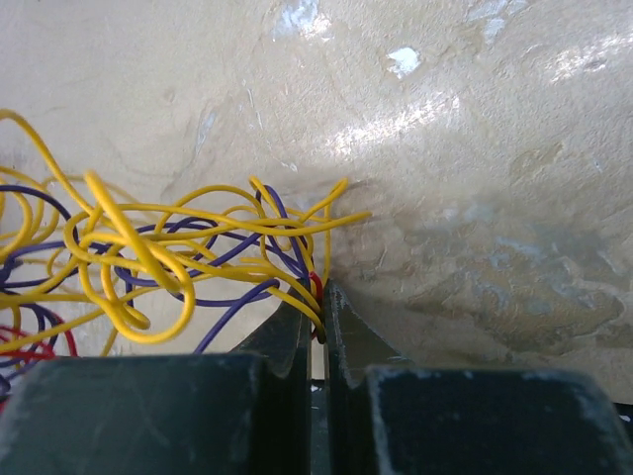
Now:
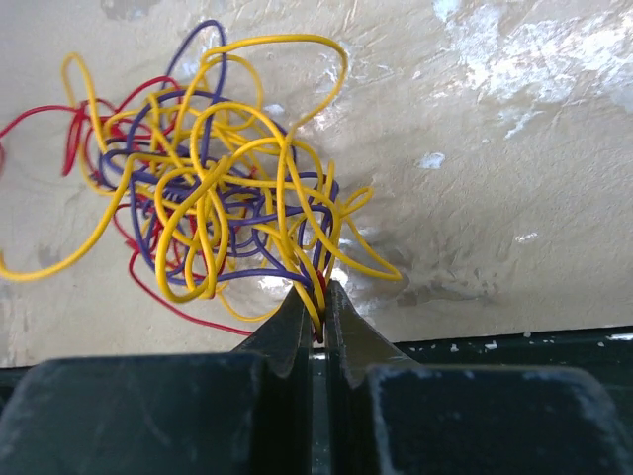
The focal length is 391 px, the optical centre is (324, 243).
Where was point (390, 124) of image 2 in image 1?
[601, 51]
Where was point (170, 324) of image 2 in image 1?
hidden
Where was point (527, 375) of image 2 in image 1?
on the gripper
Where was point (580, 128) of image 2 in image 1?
out of view
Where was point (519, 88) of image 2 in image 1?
out of view
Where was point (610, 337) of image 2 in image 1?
out of view
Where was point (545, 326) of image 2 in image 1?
out of view
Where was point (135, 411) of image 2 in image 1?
on the gripper
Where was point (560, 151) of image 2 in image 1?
out of view
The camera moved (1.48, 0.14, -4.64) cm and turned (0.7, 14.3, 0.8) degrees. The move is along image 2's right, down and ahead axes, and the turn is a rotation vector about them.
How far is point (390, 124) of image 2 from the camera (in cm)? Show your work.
In image 1: (601, 51)
Lens distortion: small
Corrected for the turn = (601, 51) rotated by (-0.7, -14.3, -0.8) degrees = (471, 78)
Parallax in x = 471 - 390 = 81 px
Pixels from centre = 471 - 324 = 147 px
Depth = (focal length · move right - pixels from centre · move ahead) / parallax = (391 · 1.48 - 147 · (-4.64)) / 81 = (578.68 - (-682.08)) / 81 = 1260.76 / 81 = 15.6 cm
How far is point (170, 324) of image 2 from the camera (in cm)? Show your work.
In image 1: hidden, so can't triangulate
Depth ≈ 21.4 cm
